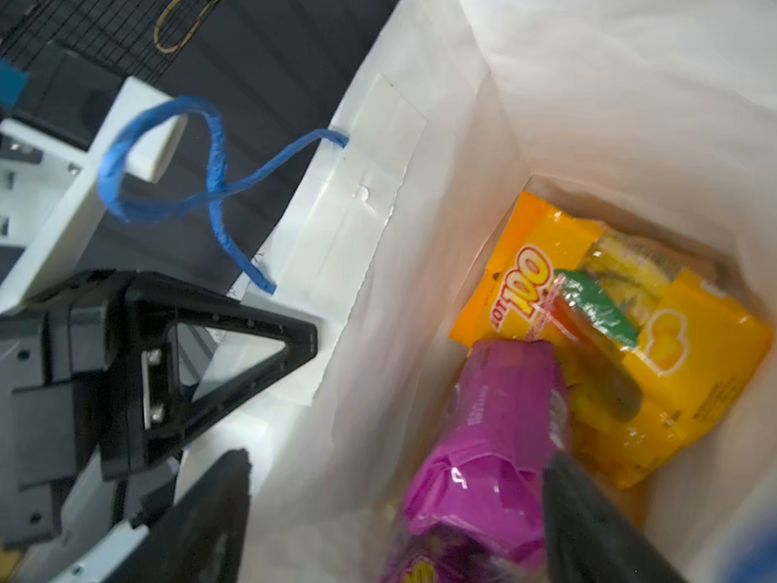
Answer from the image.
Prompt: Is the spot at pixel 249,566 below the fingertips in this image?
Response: Yes.

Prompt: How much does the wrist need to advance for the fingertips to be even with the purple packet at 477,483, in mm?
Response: 62 mm forward.

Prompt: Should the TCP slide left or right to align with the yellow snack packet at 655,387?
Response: Easy: right.

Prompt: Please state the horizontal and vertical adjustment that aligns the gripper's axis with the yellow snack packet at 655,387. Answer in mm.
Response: You'd move 158 mm to the right and 102 mm down.

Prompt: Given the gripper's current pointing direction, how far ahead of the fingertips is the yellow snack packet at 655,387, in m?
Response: About 0.121 m along the axis.

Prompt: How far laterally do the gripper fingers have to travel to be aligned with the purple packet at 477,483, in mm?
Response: Roughly 40 mm to the right.

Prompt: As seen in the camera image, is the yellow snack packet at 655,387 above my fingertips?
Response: Yes.

